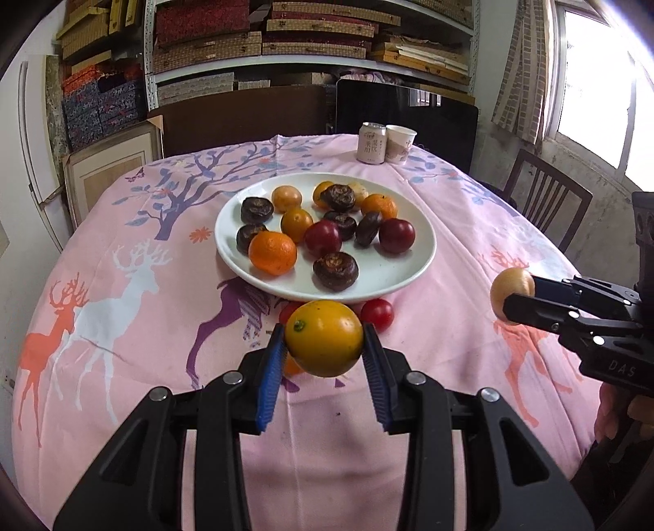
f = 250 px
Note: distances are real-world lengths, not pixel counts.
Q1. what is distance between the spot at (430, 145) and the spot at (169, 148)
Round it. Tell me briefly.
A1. Best guess: 1.41 m.

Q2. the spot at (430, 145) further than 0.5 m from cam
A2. yes

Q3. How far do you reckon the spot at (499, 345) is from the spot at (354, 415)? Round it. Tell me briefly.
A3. Approximately 0.16 m.

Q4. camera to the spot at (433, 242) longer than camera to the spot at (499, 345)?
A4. yes

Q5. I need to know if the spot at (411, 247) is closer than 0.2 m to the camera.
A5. no

